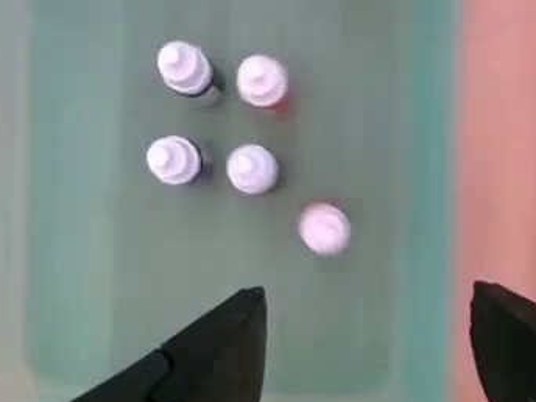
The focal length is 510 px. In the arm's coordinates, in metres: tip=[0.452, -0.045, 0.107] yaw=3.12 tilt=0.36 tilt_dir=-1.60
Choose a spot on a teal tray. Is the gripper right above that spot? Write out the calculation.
Teal tray: pixel (95, 267)
Spot straight below the gripper: (341, 256)
Offset right in the picture ≈ -0.109 m
Offset up in the picture ≈ -0.005 m
Picture right, in the arm's axes = (cos(yaw), sin(yaw)) = (cos(3.12), sin(3.12)) = (-1.000, 0.022)
Picture up, in the arm's axes = (-sin(yaw), cos(yaw)) = (-0.022, -1.000)
Move = offset right * picture right + offset up * picture up = -0.109 * (-1.000, 0.022) + (-0.005) * (-0.022, -1.000) = (0.109, 0.003) m
Goal = tip + move = (0.452, -0.045) + (0.109, 0.003) = (0.561, -0.042) m
Length of the move = sqrt(0.109^2 + 0.003^2) = 0.109 m
Lined up (within 0.02 m)? 0.109 >= 0.02, so no
